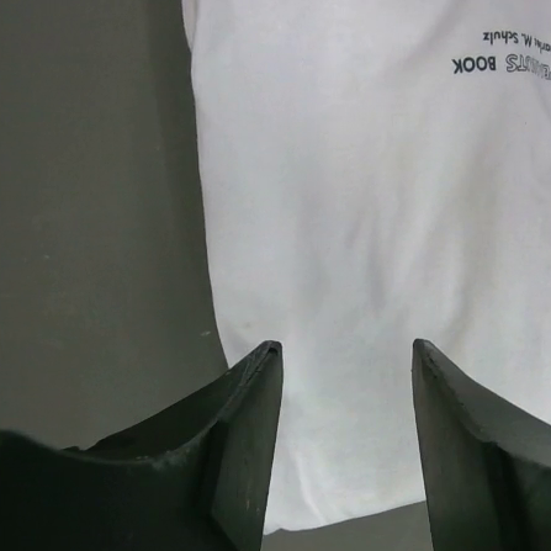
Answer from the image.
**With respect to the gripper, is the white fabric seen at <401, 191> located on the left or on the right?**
My answer: right.

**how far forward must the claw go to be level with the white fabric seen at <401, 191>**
Around 79 mm forward.

